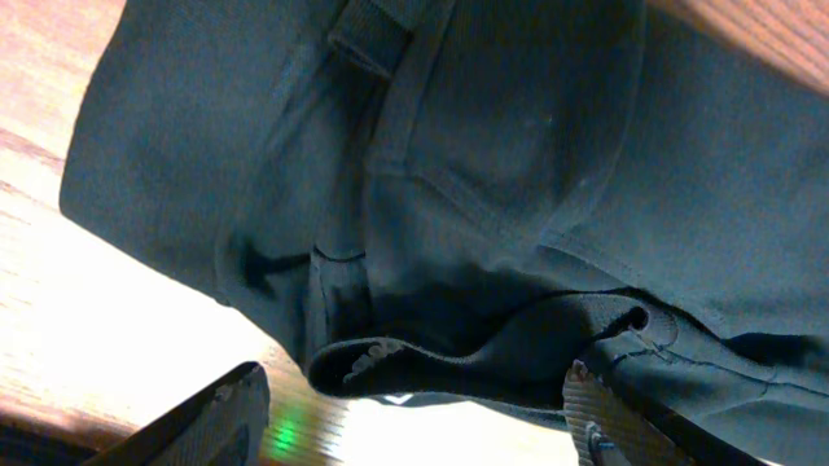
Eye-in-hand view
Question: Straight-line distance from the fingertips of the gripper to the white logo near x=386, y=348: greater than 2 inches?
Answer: Yes

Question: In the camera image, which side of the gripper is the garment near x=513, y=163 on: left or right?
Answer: Right

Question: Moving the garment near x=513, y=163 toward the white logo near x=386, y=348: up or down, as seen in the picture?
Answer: Down

